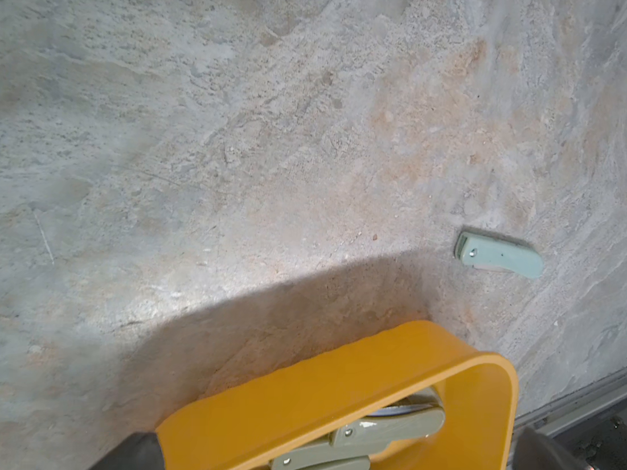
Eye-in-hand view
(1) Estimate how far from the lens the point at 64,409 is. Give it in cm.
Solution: 20.0
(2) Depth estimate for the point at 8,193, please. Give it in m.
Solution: 0.163
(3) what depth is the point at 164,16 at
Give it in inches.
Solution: 6.4
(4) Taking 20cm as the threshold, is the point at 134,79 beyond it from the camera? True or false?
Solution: false
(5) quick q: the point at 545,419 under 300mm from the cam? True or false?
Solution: false
